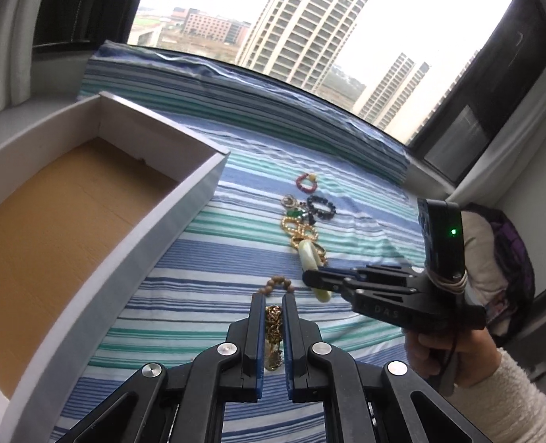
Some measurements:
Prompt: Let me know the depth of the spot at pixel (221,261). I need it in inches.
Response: 14.0 in

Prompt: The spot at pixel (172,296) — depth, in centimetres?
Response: 28.5 cm

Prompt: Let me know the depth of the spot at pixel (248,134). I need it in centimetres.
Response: 64.6 cm

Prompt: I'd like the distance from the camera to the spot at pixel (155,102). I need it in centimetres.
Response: 55.1 cm

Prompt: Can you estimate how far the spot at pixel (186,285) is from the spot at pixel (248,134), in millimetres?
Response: 473 mm

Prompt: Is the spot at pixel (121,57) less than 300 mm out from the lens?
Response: no

